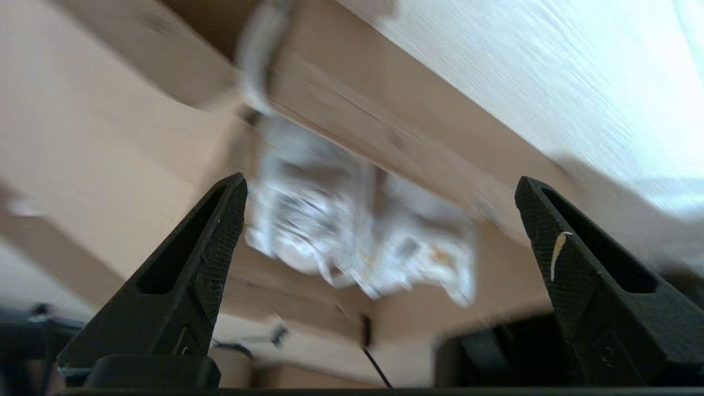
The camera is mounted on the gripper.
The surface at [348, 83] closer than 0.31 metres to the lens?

Yes.

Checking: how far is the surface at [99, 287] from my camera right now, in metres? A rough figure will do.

0.39

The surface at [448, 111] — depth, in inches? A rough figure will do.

11

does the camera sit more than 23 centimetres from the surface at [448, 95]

Yes.

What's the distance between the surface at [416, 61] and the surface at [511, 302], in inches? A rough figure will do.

9

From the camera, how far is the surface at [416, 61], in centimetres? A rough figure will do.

29

